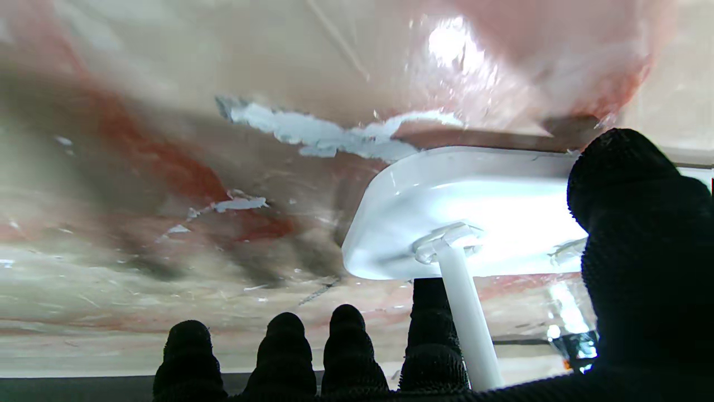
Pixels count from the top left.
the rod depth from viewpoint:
98mm
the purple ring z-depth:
purple ring not visible
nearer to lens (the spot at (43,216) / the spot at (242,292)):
the spot at (43,216)
